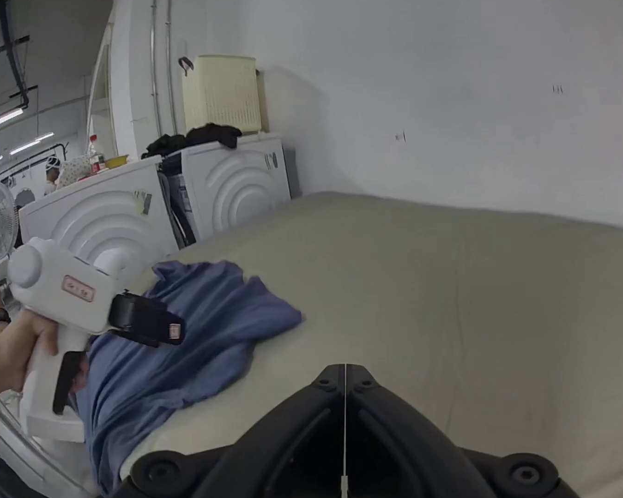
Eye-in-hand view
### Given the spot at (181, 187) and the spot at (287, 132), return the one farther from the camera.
The spot at (287, 132).

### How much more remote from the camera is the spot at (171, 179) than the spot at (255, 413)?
Roughly 731 mm.

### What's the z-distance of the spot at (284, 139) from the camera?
Roughly 1377 mm.

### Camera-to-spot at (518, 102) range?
Roughly 625 mm.

